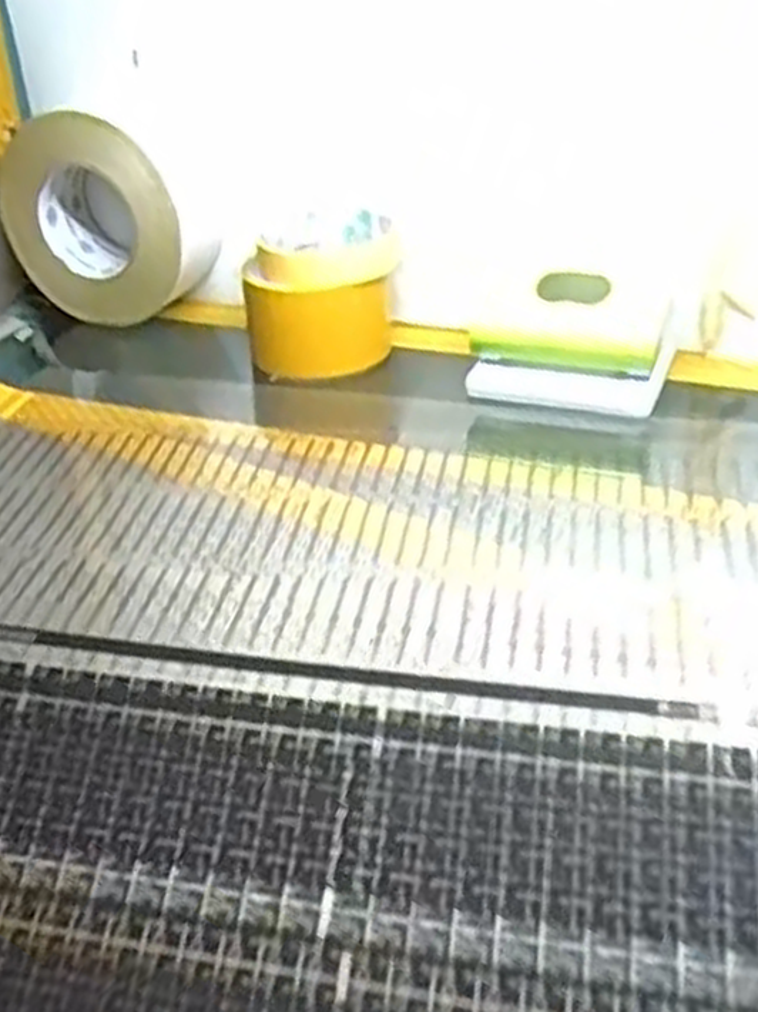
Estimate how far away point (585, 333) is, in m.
0.577
